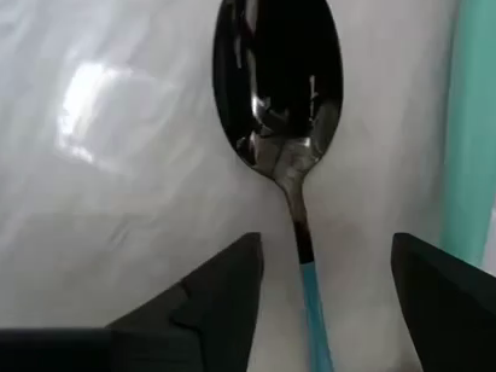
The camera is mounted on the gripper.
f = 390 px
**Question:** Turned a quarter turn counterclockwise, would the teal handle at (483,94) sit above the black-bowled teal spoon at (279,76) in the picture?
**Answer:** yes

**Question:** Which side of the black-bowled teal spoon at (279,76) is the teal handle at (483,94) on, left or right?
**Answer:** right

